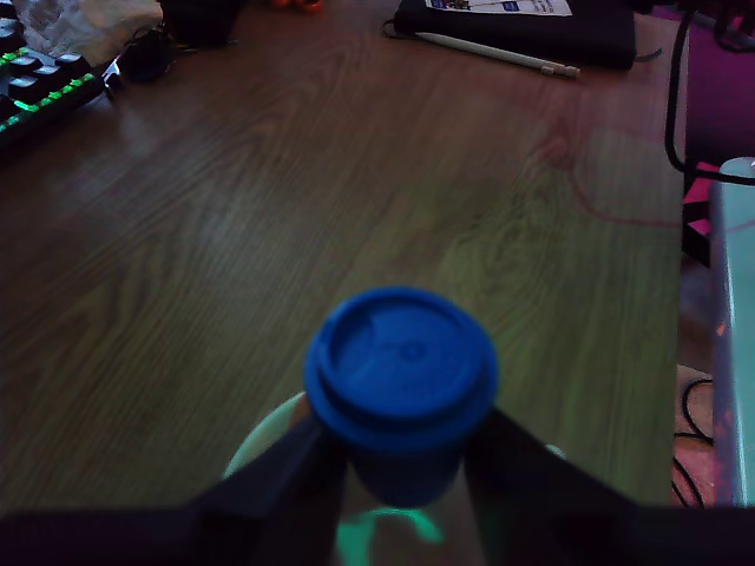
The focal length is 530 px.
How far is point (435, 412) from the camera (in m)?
0.087
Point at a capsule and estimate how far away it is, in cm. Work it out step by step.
Position in the image: (400, 375)
Edge pixels: (309, 344), (472, 432)
Size in the image = sqrt((472 - 309)^2 + (432 - 344)^2) = 185 px
Real size: about 3.3 cm
Distance = focal length * real size / size in the image = 530 * 3.3 / 185 = 9.5 cm
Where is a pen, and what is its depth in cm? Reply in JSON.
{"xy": [498, 54], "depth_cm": 45.9}
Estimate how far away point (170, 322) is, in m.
0.267
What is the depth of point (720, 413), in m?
0.270
